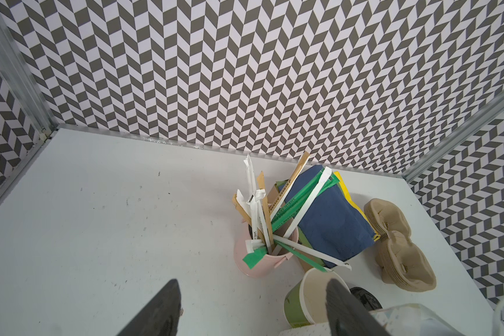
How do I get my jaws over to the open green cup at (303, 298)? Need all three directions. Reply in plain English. 0.091 metres right, 0.218 metres down and 0.132 metres forward in the gripper frame.
